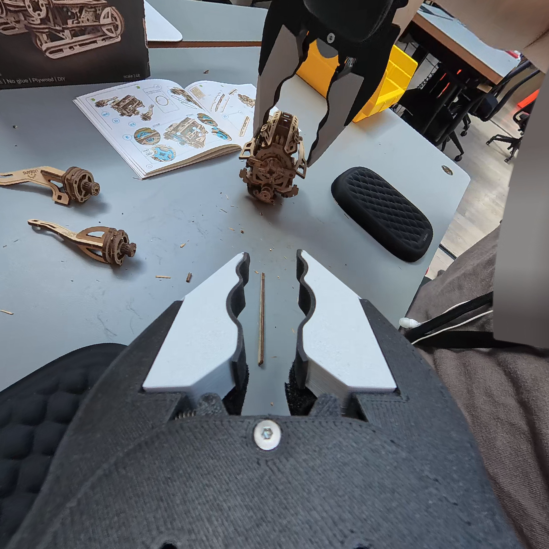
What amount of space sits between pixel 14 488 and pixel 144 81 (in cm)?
42.6

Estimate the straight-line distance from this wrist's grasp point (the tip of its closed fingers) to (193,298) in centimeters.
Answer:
7.0

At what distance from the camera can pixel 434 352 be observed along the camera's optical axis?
0.799 feet

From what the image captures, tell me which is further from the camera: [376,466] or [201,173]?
[201,173]

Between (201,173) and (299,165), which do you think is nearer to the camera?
(299,165)

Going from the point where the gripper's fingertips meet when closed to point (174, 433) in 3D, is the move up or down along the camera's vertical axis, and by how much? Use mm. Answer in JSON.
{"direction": "down", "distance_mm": 49}

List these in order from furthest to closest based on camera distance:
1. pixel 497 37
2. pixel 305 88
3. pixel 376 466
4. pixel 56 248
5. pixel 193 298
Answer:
pixel 305 88 → pixel 497 37 → pixel 56 248 → pixel 193 298 → pixel 376 466

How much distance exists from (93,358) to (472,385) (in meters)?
0.300

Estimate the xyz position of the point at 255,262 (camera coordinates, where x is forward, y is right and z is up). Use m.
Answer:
(0.262, -0.021, 0.014)

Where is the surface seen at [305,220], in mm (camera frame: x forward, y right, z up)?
(322, 43, 76)

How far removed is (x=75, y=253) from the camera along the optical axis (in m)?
0.203

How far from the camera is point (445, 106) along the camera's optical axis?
1688 mm

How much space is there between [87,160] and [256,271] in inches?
8.58

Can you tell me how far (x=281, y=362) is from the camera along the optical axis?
0.220m

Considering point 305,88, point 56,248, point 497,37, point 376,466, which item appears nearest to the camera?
point 376,466

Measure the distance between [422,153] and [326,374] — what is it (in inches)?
27.55

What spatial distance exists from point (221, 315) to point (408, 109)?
243.8cm

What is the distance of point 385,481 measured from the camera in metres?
0.043

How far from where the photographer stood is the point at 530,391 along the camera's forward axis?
0.167 meters

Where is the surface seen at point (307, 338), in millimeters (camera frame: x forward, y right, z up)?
(77, 11, -22)

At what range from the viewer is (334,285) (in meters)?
0.102

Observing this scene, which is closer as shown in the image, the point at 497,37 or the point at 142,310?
the point at 142,310

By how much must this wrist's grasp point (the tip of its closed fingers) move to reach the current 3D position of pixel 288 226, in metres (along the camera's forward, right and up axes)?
(0.153, 0.019, 0.050)

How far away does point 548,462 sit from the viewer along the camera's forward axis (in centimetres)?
14.3

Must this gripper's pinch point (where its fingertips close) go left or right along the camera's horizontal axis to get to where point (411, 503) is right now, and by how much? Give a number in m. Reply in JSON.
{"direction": "right", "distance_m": 0.025}

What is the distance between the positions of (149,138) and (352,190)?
289mm

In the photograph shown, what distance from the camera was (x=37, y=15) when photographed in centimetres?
23.1
